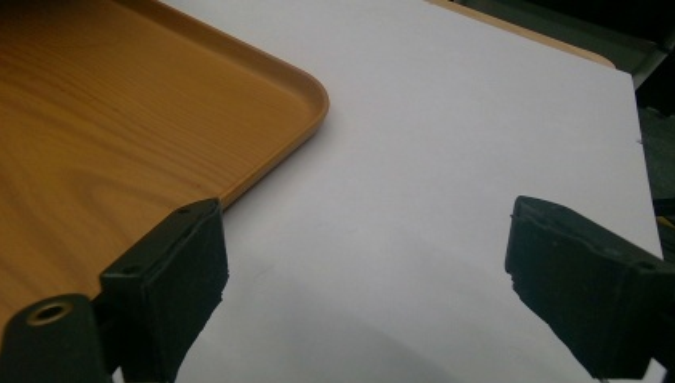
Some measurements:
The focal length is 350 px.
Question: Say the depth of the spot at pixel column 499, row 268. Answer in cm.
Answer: 15.8

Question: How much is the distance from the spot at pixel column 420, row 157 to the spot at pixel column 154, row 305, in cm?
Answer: 16.3

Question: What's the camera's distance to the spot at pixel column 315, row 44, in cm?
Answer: 26.1

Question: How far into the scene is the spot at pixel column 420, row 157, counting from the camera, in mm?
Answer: 198

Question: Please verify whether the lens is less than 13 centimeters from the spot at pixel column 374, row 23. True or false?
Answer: false

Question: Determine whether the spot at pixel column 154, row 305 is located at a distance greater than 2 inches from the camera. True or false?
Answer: true

